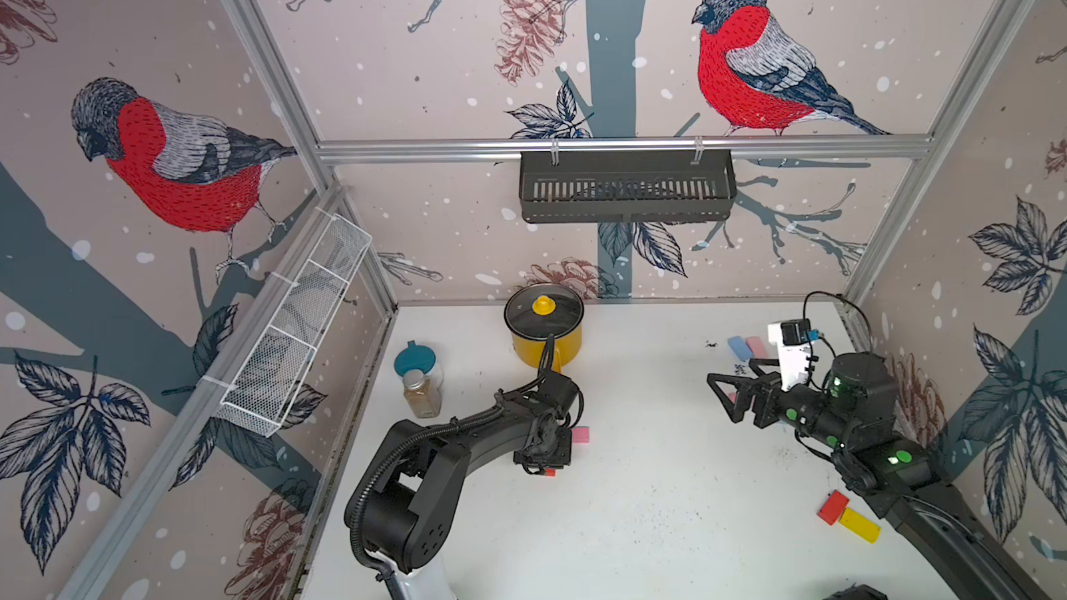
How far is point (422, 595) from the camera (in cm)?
56.0
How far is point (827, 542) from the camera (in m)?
0.875
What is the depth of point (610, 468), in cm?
94.5
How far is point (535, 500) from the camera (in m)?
0.897
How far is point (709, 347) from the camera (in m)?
1.145
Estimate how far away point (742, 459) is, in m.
0.958
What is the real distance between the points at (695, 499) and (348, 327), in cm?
84.9
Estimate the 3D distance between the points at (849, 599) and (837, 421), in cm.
27.5
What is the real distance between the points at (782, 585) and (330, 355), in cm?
99.3
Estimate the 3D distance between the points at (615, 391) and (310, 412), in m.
0.619
